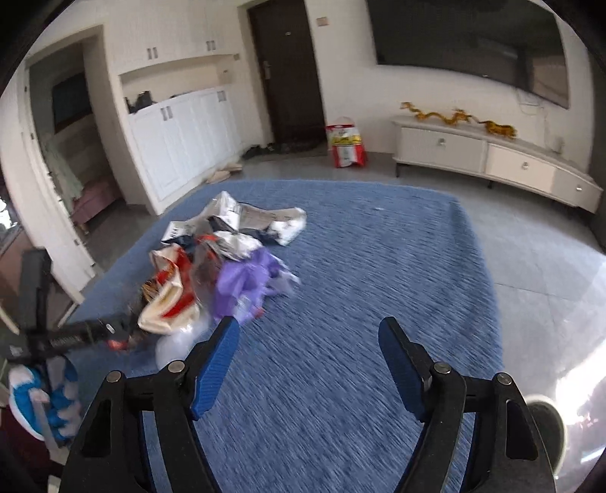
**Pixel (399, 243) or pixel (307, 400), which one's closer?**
pixel (307, 400)

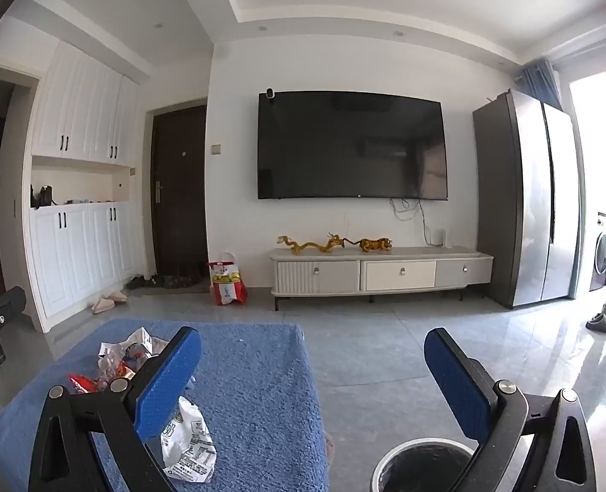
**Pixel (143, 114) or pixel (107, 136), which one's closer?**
pixel (107, 136)

